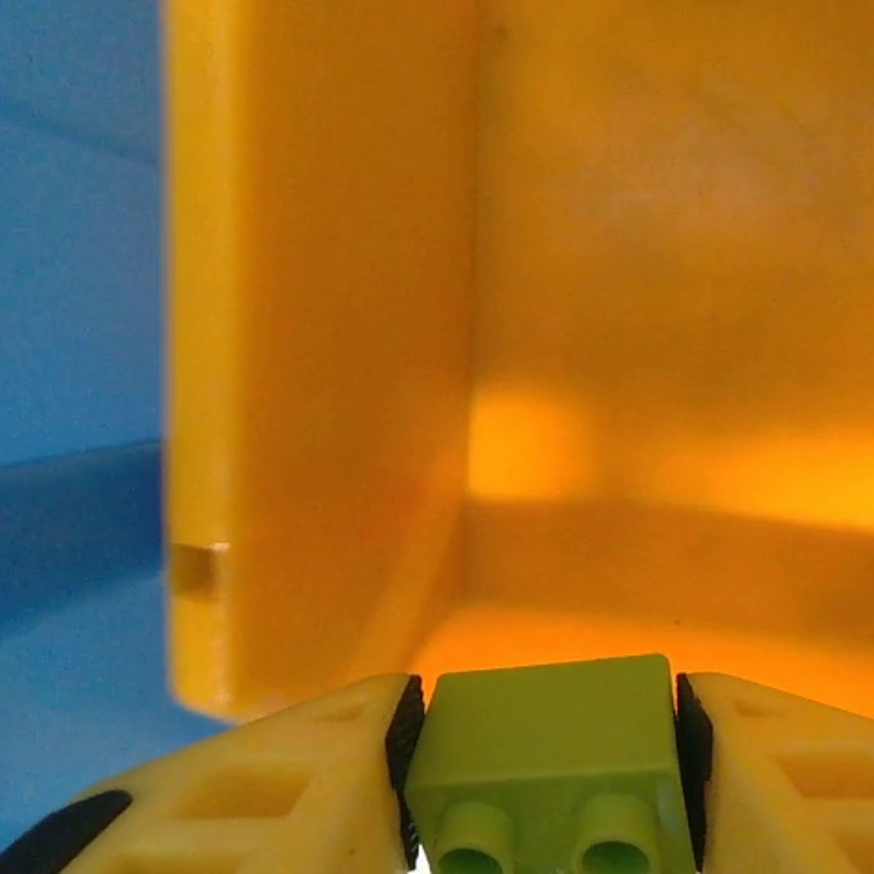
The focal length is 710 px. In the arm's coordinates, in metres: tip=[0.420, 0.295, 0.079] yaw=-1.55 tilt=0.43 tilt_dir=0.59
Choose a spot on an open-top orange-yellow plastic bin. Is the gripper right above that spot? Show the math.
Open-top orange-yellow plastic bin: pixel (720, 363)
Going straight down, the gripper lands at: (549, 707)
Gap right in the image ≈ 0.022 m
Gap up in the image ≈ 0.046 m
Image right, in the arm's axes = (cos(yaw), sin(yaw)) = (cos(-1.55), sin(-1.55)) = (0.021, -1.000)
Image up, in the arm's axes = (-sin(yaw), cos(yaw)) = (1.000, 0.021)
Move = gap right × image right + gap up × image up = 0.022 × (0.021, -1.000) + 0.046 × (1.000, 0.021) = (0.046, -0.021) m
Target = tip + move = (0.420, 0.295) + (0.046, -0.021) = (0.466, 0.274) m
Length of the move = √(0.046² + (-0.021)²) = 0.051 m
Lined up (within 0.02 m)? 0.051 ≥ 0.02, so no
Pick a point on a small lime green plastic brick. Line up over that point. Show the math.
Small lime green plastic brick: pixel (545, 738)
Going straight down, the gripper lands at: (549, 707)
Gap right in the image ≈ 0.002 m
Gap up in the image ≈ 0.002 m
Image right, in the arm's axes = (cos(yaw), sin(yaw)) = (cos(-1.55), sin(-1.55)) = (0.021, -1.000)
Image up, in the arm's axes = (-sin(yaw), cos(yaw)) = (1.000, 0.021)
Move = gap right × image right + gap up × image up = 0.002 × (0.021, -1.000) + 0.002 × (1.000, 0.021) = (0.002, -0.002) m
Target = tip + move = (0.420, 0.295) + (0.002, -0.002) = (0.422, 0.293) m
Length of the move = √(0.002² + (-0.002)²) = 0.003 m
Lined up to begin with (within 0.02 m)? 0.003 < 0.02, so yes
